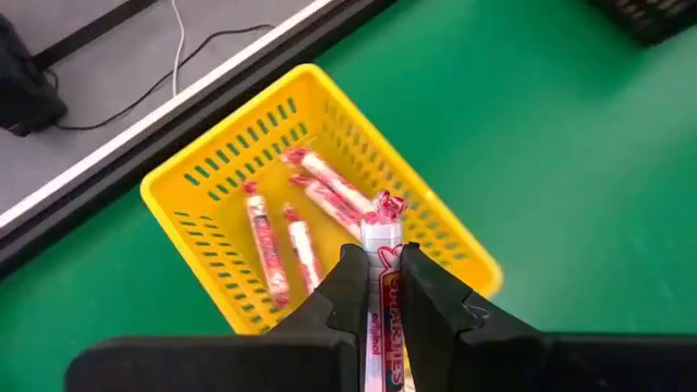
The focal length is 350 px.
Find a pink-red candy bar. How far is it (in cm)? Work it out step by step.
Location: (277, 281)
Opposite edges: (248, 182), (284, 306)
Apparent span = √((284 - 248)² + (306 - 182)²) = 129 px
Physical span ≈ 7.9 cm
Depth = focal length · physical span / apparent span = 350 · 7.9 / 129 = 21.4 cm
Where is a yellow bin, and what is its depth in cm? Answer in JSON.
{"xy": [301, 113], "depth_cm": 21.2}
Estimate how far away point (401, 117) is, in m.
0.244
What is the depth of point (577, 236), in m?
0.224
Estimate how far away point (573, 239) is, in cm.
22.4
